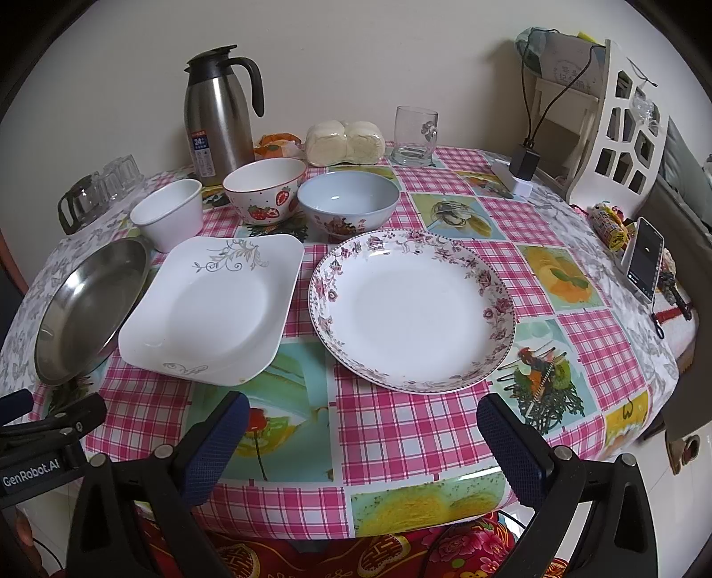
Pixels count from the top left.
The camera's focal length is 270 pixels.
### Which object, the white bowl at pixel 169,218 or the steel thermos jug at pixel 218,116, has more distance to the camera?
the steel thermos jug

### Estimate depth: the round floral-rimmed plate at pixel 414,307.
244 mm

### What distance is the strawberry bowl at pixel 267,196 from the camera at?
280 mm

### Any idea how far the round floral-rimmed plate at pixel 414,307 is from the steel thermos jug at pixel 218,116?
455 mm

